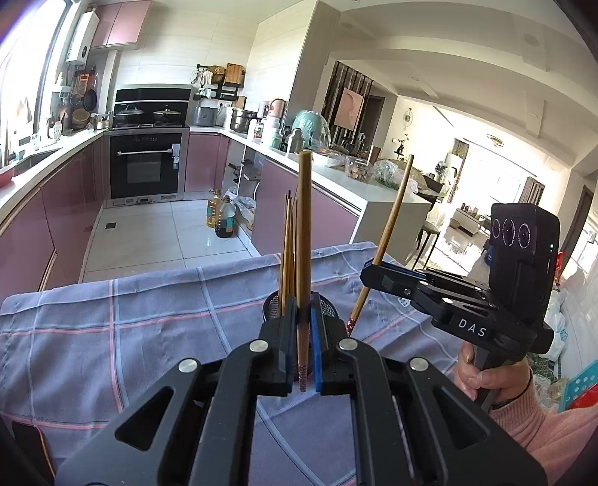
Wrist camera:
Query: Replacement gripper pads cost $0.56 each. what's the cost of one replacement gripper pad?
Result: $0.56 each
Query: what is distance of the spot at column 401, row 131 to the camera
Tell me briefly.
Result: Depth: 414cm.
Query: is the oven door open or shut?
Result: The oven door is shut.
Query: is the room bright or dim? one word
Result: Bright
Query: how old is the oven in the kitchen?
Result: Can't tell the oven's age from a photo.
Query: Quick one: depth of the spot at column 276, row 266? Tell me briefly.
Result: Depth: 45cm.
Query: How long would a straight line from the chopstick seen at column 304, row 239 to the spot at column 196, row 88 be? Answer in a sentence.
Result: They're about 282cm apart.
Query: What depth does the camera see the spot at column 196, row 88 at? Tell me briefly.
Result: Close to 198cm.
